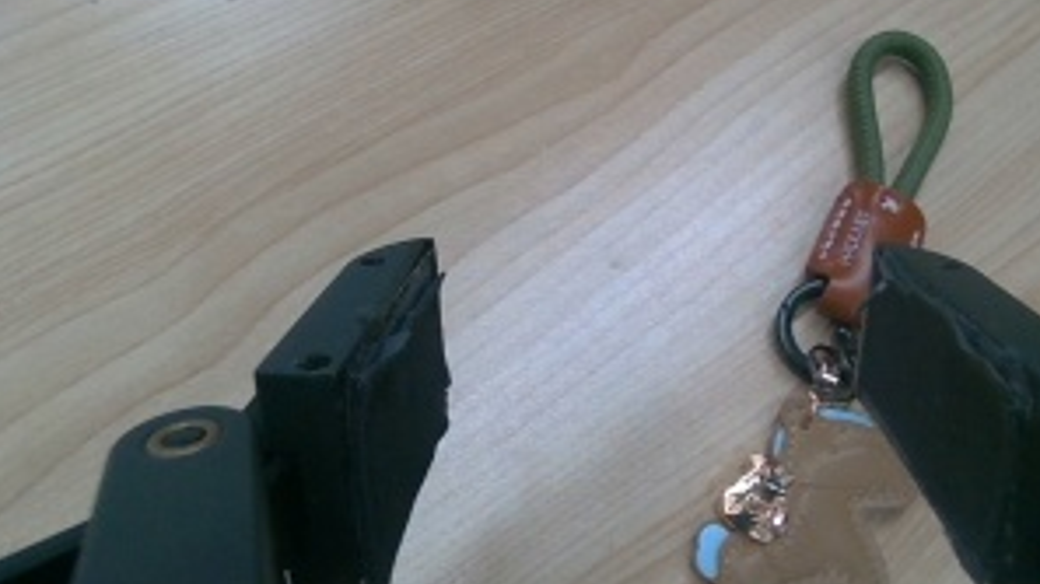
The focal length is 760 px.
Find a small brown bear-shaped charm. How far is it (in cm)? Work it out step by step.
Location: (789, 547)
Edge pixels: (737, 480), (889, 581)
Apparent size = sqrt((889 - 737)**2 + (581 - 480)**2) = 182 px
Real size ~ 4.0 cm
Depth = focal length * real size / apparent size = 760 * 4.0 / 182 = 16.7 cm
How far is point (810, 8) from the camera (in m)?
0.246
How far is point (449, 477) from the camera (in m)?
0.171
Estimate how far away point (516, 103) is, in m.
0.217
